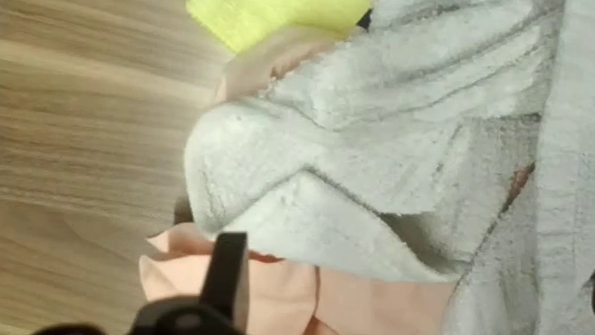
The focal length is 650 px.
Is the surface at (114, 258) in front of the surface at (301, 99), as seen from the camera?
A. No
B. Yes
A
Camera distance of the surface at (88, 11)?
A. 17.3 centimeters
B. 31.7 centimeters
B
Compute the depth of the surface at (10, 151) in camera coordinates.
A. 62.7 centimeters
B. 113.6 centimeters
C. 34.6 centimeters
C
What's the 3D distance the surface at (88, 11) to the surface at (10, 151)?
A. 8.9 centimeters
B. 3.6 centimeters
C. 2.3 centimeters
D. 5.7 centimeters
A
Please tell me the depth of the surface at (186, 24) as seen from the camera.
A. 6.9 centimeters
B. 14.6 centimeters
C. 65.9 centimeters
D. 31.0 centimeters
D
